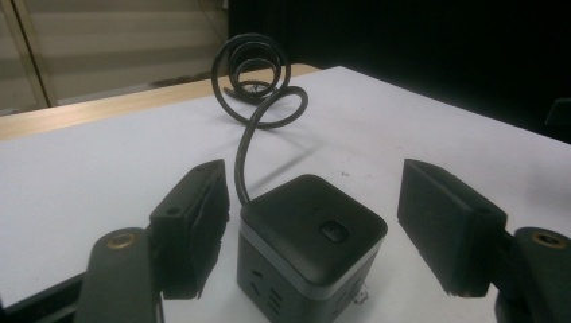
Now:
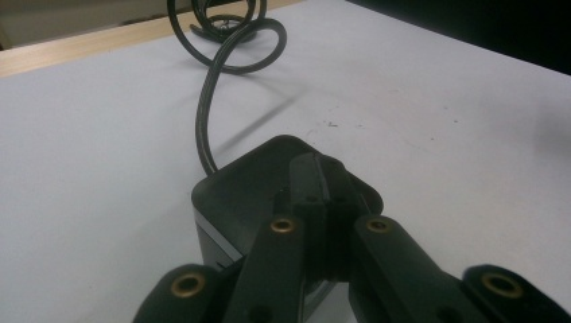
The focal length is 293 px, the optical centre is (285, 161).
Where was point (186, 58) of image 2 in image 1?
[220, 114]
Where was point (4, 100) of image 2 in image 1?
[78, 141]
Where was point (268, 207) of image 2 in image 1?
[299, 224]
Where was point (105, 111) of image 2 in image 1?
[156, 153]
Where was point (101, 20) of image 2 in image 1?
[136, 80]
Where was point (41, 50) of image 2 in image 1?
[101, 104]
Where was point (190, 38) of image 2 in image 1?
[225, 98]
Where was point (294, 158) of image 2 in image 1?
[320, 190]
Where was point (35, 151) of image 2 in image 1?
[101, 182]
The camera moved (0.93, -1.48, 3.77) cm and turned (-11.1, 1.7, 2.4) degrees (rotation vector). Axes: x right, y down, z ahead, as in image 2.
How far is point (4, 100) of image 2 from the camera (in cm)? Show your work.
Same point in image 1: (78, 141)
Lens distortion: small
Corrected for the turn = (78, 141) rotated by (11.1, -1.7, -2.4) degrees = (56, 91)
Shift in x = 56 − 4 = 52 px
Pixels from centre = 56 − 285 = -229 px
Depth = (focal length × move right − pixels from centre × move ahead) / shift = (293 × 0.93 − (-229) × 3.77) / 52 = (272.49 − (-863.33)) / 52 = 1135.82 / 52 = 21.8 cm
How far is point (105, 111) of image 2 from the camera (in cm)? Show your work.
Same point in image 1: (156, 153)
Lens distortion: small
Corrected for the turn = (156, 153) rotated by (11.1, -1.7, -2.4) degrees = (141, 101)
Shift in x = 141 − 105 = 36 px
Pixels from centre = 141 − 285 = -144 px
Depth = (focal length × move right − pixels from centre × move ahead) / shift = (293 × 0.93 − (-144) × 3.77) / 36 = (272.49 − (-542.88)) / 36 = 815.37 / 36 = 22.6 cm
